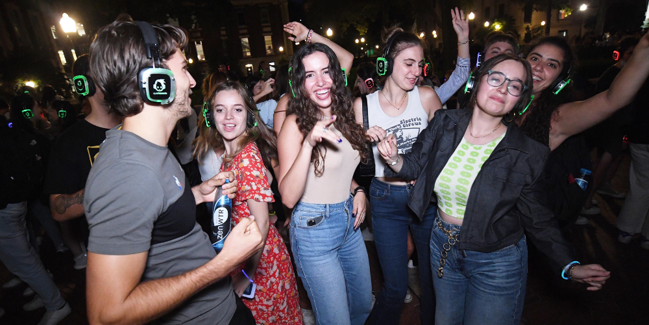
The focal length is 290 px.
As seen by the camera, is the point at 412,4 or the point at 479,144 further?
the point at 412,4

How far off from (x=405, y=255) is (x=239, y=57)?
40302 mm

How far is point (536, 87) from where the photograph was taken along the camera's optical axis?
2340mm

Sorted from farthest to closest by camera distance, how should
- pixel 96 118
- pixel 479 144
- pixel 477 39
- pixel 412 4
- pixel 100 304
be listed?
pixel 477 39 → pixel 412 4 → pixel 96 118 → pixel 479 144 → pixel 100 304

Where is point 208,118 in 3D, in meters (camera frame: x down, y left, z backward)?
(-0.39, 1.05, -2.60)

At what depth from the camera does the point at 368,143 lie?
7.90 ft

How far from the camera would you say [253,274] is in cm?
221

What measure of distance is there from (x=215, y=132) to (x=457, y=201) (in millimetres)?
2203

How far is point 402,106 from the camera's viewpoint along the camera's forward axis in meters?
2.58

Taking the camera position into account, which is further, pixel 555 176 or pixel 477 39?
pixel 477 39

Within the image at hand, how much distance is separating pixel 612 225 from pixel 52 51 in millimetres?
41308

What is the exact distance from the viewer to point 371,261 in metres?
3.98

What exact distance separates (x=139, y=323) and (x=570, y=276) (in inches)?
89.1

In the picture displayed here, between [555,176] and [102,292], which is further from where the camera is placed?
[555,176]

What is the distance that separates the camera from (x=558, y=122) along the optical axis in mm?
2170

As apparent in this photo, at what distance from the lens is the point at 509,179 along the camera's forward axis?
184 centimetres

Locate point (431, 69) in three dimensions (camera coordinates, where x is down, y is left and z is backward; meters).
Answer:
(-1.95, -2.26, -6.10)

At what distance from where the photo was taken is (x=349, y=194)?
7.54ft

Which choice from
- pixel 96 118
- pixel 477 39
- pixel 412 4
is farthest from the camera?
pixel 477 39

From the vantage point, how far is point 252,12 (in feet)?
120

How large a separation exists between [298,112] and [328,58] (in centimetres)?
48

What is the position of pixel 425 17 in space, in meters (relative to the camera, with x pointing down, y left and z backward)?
(-8.78, -6.11, -17.52)

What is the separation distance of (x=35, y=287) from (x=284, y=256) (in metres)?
3.22
